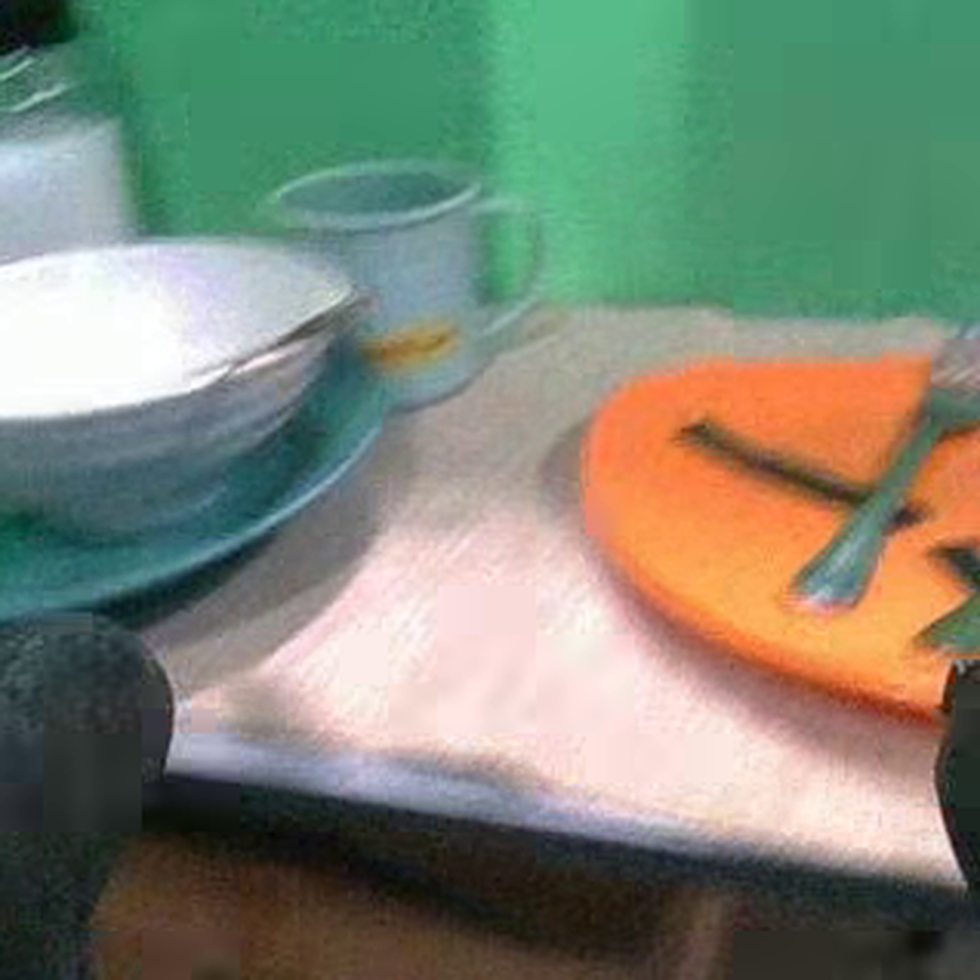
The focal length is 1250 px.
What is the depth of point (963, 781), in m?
0.10
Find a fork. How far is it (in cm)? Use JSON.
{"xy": [969, 371], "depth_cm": 47.4}
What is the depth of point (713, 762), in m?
0.31
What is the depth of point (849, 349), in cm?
53.1
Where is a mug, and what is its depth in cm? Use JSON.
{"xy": [399, 223], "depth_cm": 45.1}
